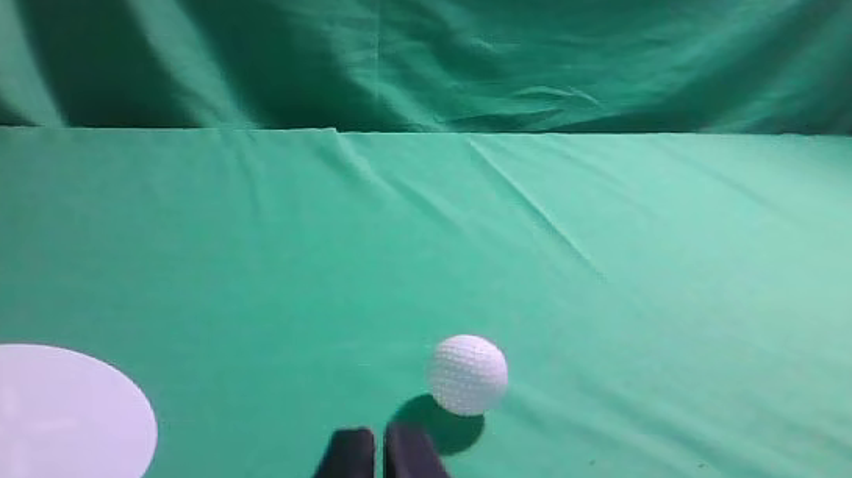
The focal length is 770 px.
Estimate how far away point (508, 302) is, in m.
0.493
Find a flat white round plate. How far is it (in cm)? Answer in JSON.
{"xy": [8, 439], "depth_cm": 33.3}
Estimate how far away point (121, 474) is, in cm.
32.8
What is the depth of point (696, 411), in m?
0.410
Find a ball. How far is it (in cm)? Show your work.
Pixel: (469, 374)
Opposite edges: (467, 335), (467, 417)
Size in the image = 417 - 335 = 82 px
True size ~ 4.0 cm
Depth = focal length * true size / size in the image = 770 * 4.0 / 82 = 37.6 cm
